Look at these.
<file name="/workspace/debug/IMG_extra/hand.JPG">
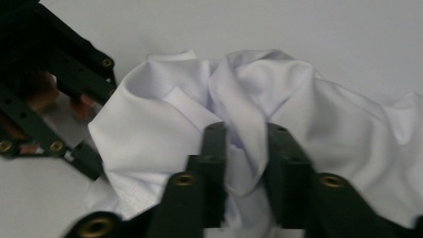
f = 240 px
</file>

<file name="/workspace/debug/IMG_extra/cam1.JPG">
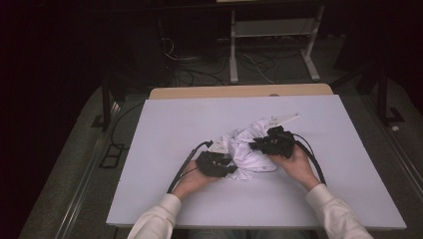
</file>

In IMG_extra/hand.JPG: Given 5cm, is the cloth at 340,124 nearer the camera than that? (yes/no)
no
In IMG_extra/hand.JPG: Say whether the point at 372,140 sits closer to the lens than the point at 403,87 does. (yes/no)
yes
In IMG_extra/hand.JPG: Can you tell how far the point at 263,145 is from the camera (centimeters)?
9.5
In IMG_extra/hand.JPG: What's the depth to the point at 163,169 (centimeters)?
11.4
